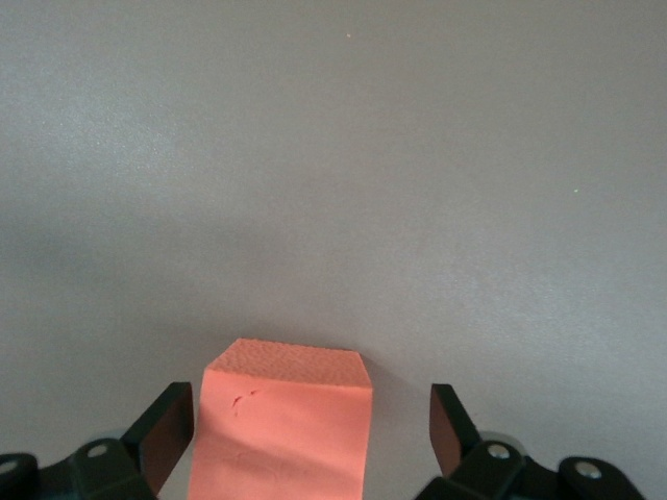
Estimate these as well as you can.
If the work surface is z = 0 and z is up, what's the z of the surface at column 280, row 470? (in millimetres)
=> It's 64mm up.
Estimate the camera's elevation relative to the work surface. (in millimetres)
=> The camera is at 195mm.
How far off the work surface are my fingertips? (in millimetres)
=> The tips are 29mm up.
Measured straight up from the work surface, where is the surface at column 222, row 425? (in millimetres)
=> It's 63mm up.
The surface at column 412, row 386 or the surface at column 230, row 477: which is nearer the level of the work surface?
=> The surface at column 412, row 386 is lower.
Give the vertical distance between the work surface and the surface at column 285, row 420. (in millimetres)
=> It's 63mm up.
